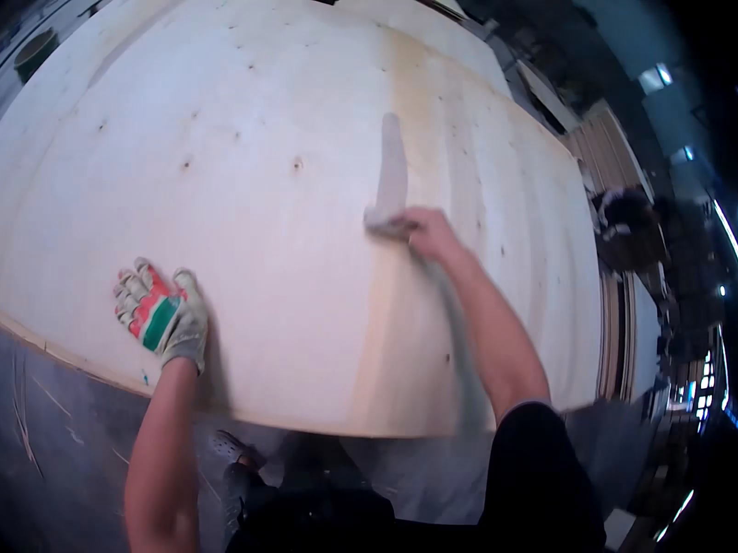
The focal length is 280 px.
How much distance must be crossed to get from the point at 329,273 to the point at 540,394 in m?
0.381

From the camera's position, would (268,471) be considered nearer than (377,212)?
No

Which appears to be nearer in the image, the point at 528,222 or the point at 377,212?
the point at 377,212

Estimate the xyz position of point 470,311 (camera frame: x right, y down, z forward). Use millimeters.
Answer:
(150, 50, 395)

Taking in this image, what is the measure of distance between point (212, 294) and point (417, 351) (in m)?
0.387

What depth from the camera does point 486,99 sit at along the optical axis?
87.0cm

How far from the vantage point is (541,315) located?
2.535 ft

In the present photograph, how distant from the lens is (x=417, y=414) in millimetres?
513

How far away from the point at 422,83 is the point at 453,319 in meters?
0.708

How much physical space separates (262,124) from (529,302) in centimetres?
82.4

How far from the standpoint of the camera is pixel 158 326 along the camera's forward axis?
1.063 ft

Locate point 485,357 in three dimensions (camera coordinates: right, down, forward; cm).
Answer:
(15.9, 10.9, 35.1)

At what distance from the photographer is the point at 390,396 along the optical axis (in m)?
0.491

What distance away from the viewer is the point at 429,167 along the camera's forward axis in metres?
0.637

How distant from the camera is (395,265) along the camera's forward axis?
1.767 ft

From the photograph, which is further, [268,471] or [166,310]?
[268,471]

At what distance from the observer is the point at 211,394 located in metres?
0.384

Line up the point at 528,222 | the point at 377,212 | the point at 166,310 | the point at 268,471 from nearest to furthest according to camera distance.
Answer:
the point at 166,310, the point at 377,212, the point at 528,222, the point at 268,471

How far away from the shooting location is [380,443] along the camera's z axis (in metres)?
1.386

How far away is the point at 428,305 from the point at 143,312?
1.695 ft

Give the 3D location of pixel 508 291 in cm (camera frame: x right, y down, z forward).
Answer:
(37.7, 3.9, 69.8)

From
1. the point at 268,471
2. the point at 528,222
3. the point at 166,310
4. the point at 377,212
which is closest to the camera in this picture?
the point at 166,310

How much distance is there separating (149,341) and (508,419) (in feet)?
1.634
